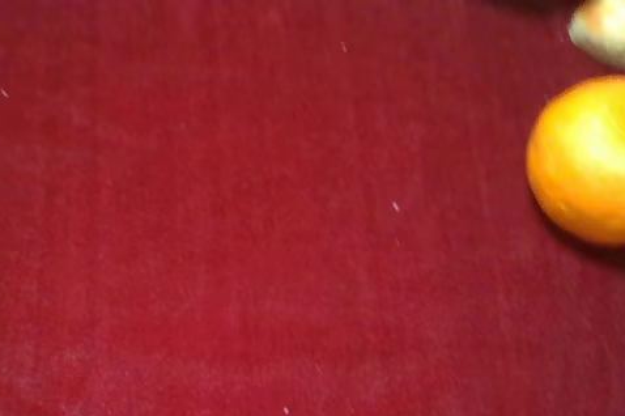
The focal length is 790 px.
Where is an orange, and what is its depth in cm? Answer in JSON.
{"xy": [586, 160], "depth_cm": 35.7}
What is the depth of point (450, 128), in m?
0.413
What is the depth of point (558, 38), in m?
0.432
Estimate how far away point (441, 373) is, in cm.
36.9
